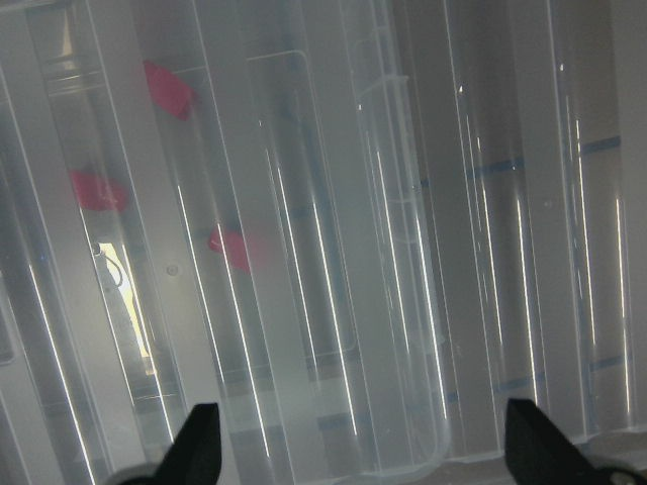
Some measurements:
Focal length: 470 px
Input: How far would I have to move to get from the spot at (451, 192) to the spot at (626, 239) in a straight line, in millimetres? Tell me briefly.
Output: Straight-line distance, the spot at (451, 192) to the spot at (626, 239): 199 mm.
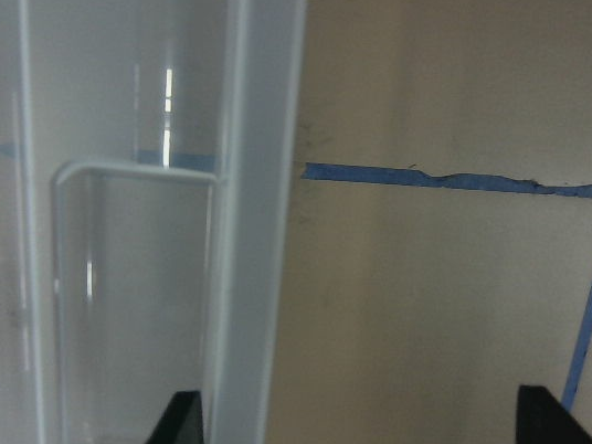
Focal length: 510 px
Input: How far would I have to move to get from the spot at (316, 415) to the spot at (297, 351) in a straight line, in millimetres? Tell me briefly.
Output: Straight-line distance, the spot at (316, 415) to the spot at (297, 351): 54 mm.
